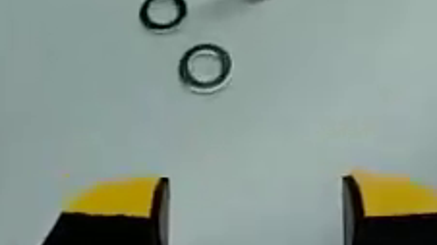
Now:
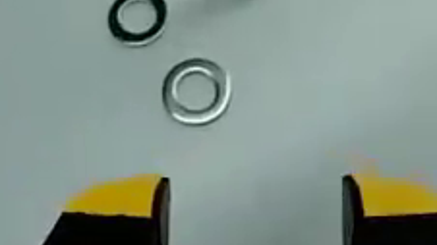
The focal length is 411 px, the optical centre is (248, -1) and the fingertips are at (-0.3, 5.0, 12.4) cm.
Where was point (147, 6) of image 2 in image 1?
[171, 5]
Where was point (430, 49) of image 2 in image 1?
[398, 48]
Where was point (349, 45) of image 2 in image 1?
[330, 41]
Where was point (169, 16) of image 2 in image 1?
[188, 12]
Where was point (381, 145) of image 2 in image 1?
[363, 133]
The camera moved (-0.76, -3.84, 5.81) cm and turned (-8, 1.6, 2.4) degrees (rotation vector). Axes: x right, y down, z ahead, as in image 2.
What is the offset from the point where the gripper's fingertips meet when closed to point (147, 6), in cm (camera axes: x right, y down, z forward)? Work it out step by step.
Same point in image 1: (171, 5)
Lens distortion: small
With the camera's turn undone = (171, 5) rotated by (8, -1.6, -2.4) degrees = (158, -49)
Disparity in y = -49 - 6 = -55 px
Pixels from centre = -49 - (-1) = -48 px
Depth = (focal length × move down - pixels from centre × move ahead) / disparity = (411 × (-3.84) - (-48) × 5.81) / (-55) = (-1578.24 - (-278.88)) / (-55) = -1299.36 / (-55) = 23.6 cm
Right of the camera = (x - centre x) × depth / focal length = (147 - 248) × 23.6 / 411 = -5.8 cm
Down from the camera = (y - centre y) × depth / focal length = (6 - (-1)) × 23.6 / 411 = 0.4 cm
Offset = (right, down, depth) - fingertips = (-5.8, 0.4, 23.6) - (-0.3, 5.0, 12.4) = (-5.5, -4.6, 11.2) cm
Between the fingers? no
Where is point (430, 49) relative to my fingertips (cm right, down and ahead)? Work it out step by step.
Same point in image 1: (398, 48)
Lens distortion: large, but it mostly cancels out here
With the camera's turn undone = (398, 48) rotated by (8, -1.6, -2.4) degrees = (385, -16)
Disparity in y = -16 - 49 = -65 px
Pixels from centre = -16 - (-1) = -15 px
Depth = (focal length × move down - pixels from centre × move ahead) / disparity = (411 × (-3.84) - (-15) × 5.81) / (-65) = (-1578.24 - (-87.15)) / (-65) = -1491.09 / (-65) = 22.9 cm
Right of the camera ≈ 10.9 cm
Down from the camera ≈ 3.0 cm
Offset = (right, down, depth) - fingertips = (10.9, 3.0, 22.9) - (-0.3, 5.0, 12.4) = (11.2, -2.0, 10.5) cm
Between the fingers? no
